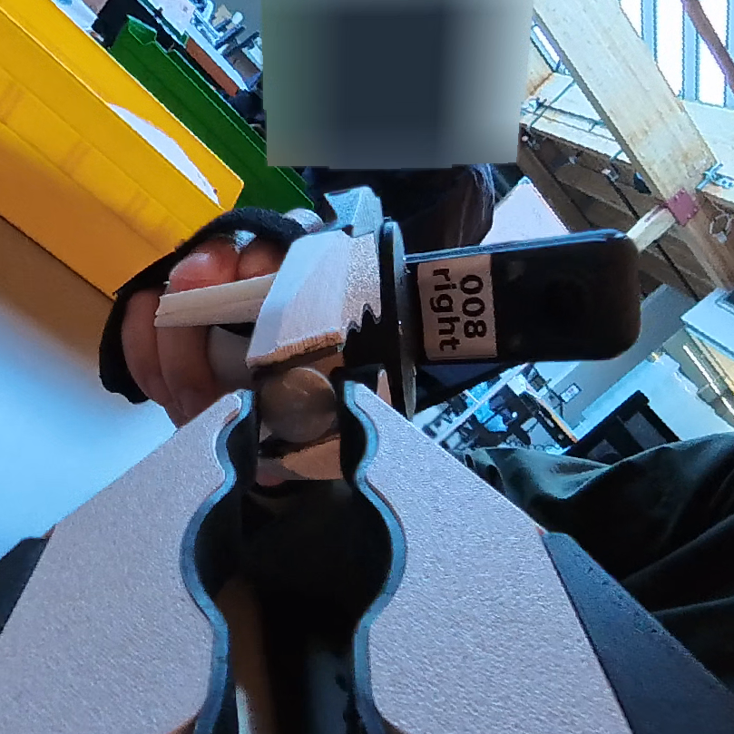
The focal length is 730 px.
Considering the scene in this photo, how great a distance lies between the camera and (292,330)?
156 mm

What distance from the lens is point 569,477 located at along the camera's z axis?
0.50 m

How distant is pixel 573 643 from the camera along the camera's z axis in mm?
78

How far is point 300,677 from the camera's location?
30.7 centimetres

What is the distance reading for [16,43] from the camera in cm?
43.1

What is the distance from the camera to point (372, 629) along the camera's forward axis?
0.08m

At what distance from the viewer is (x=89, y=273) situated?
0.50 metres
